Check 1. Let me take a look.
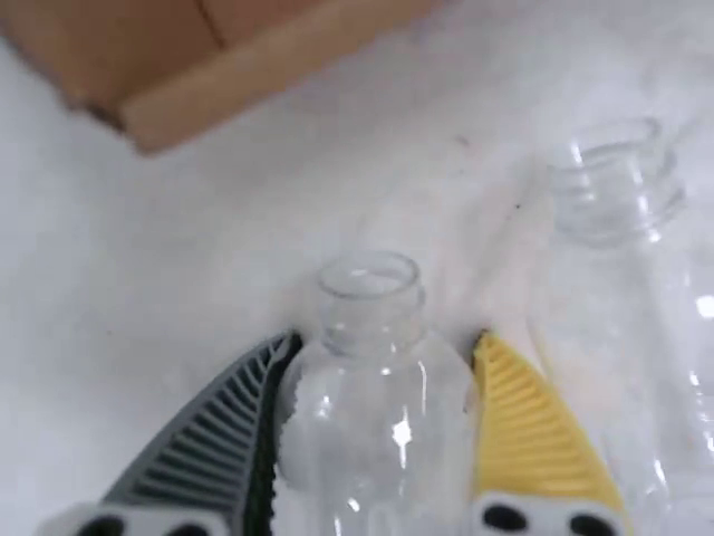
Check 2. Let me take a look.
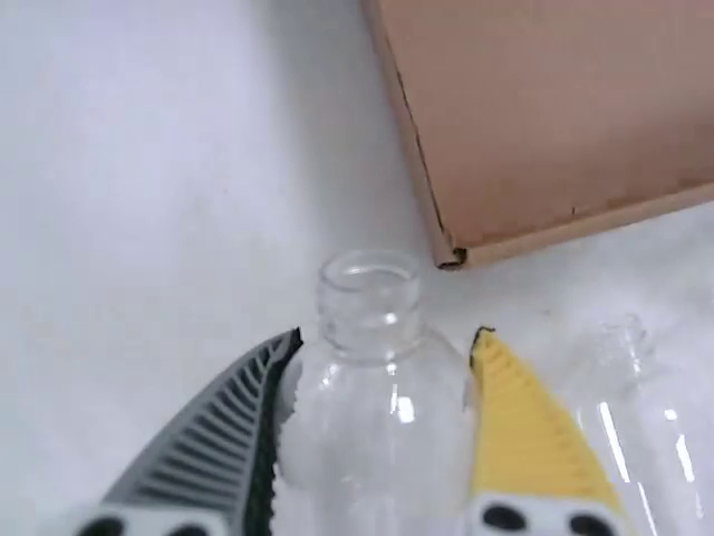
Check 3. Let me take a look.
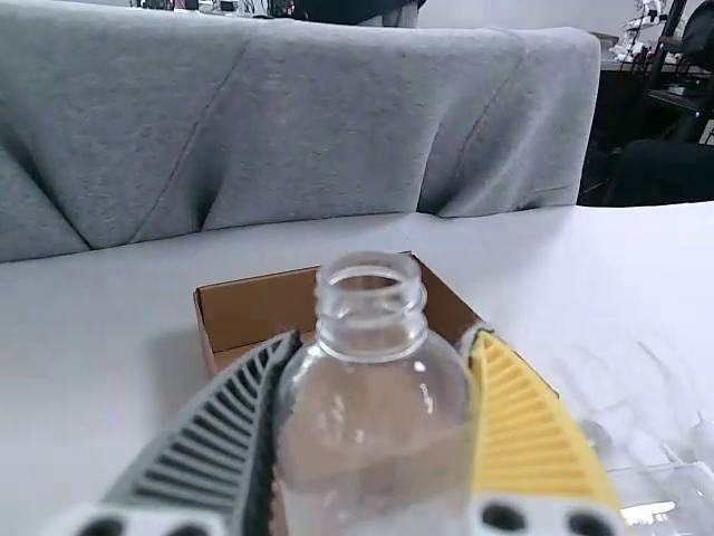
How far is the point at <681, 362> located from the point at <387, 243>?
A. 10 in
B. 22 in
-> A.
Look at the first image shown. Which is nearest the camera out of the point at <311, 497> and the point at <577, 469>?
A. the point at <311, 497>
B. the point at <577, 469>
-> B.
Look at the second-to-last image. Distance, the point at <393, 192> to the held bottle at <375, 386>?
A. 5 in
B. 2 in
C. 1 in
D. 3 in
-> D.
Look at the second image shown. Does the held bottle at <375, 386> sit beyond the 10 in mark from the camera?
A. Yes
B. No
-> B.
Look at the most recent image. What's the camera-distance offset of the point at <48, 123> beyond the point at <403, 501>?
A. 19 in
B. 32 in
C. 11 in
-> C.
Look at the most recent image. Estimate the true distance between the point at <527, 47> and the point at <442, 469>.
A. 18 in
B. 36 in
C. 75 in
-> A.
